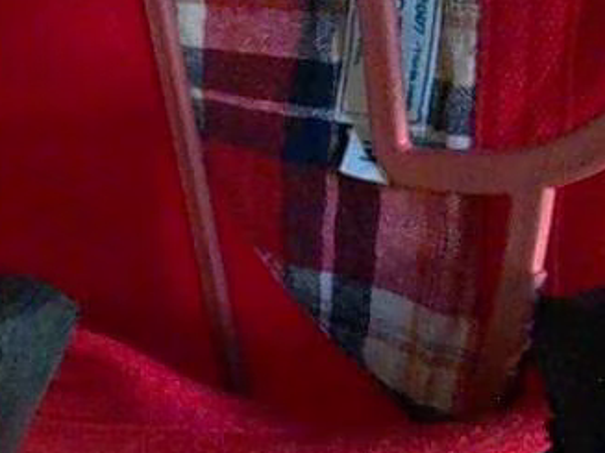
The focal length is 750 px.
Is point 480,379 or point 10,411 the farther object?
point 480,379

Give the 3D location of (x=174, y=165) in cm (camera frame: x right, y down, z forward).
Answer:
(-2.9, -1.3, 16.5)

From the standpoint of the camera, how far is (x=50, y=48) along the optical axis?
0.553 feet

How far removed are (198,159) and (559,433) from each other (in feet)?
0.311

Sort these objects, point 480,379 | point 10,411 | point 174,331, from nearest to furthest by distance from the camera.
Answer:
point 10,411
point 480,379
point 174,331

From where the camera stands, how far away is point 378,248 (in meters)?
0.132

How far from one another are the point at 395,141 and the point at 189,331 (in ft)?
0.204

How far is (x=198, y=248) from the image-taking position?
0.536 feet

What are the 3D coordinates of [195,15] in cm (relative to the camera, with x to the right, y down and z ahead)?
(-2.2, -4.3, 15.4)

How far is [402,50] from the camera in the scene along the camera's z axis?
130 mm

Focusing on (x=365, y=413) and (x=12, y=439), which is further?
(x=365, y=413)

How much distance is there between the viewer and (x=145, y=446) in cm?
11.7

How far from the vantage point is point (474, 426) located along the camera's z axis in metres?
0.112

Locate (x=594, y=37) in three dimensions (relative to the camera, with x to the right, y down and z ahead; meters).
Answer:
(0.039, -0.025, 0.105)

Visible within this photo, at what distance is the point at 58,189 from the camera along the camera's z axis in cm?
17.4

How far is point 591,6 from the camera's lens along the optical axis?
10.7 cm

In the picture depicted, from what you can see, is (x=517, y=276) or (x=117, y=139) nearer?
(x=517, y=276)

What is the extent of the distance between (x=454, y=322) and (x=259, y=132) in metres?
0.054

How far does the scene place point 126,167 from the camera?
17.0 centimetres

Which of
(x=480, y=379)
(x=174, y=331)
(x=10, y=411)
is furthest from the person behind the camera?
(x=174, y=331)

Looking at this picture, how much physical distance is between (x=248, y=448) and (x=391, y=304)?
0.035 metres

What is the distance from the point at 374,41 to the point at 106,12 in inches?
2.59

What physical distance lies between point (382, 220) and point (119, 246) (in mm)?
69
